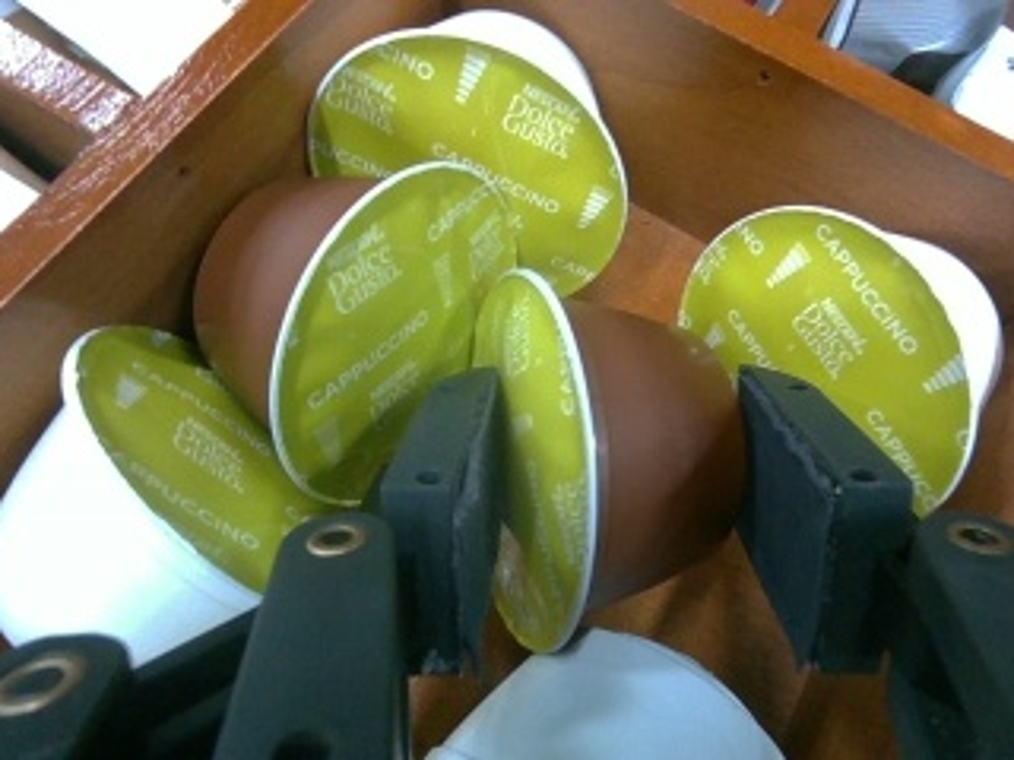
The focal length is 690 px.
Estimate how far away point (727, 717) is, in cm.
8.2
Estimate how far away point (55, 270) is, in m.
0.080
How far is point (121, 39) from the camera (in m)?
0.098
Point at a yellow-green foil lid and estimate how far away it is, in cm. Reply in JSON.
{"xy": [809, 305], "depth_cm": 10.3}
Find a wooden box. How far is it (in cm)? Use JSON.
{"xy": [755, 121], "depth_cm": 11.4}
